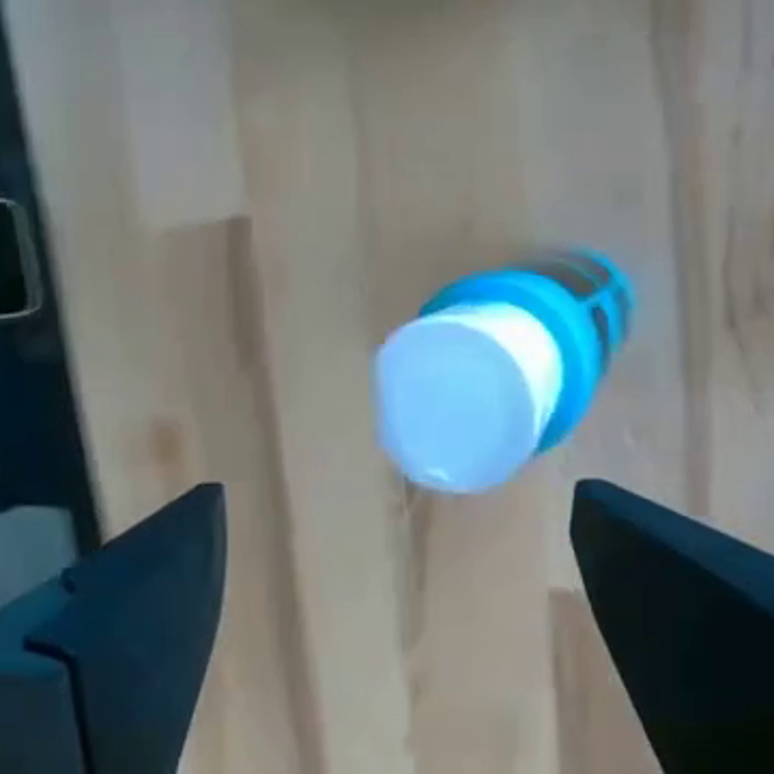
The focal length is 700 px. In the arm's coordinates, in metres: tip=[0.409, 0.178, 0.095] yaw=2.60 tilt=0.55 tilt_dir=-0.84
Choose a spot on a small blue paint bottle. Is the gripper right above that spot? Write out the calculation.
Small blue paint bottle: pixel (493, 366)
Spot straight below the gripper: (562, 394)
Offset right in the picture ≈ 0.012 m, ignoring height (the point only appears left of the landing spot because of the viewpoint)
Offset up in the picture ≈ 0.024 m
Picture right, in the arm's axes = (cos(yaw), sin(yaw)) = (cos(2.60), sin(2.60)) = (-0.857, 0.516)
Picture up, in the arm's axes = (-sin(yaw), cos(yaw)) = (-0.516, -0.857)
Move = offset right × picture right + offset up × picture up = 0.012 × (-0.857, 0.516) + 0.024 × (-0.516, -0.857) = (-0.023, -0.014) m
Target = tip + move = (0.409, 0.178) + (-0.023, -0.014) = (0.386, 0.164) m
Length of the move = √((-0.023)² + (-0.014)²) = 0.027 m
Lined up (within 0.02 m)? 0.027 ≥ 0.02, so no
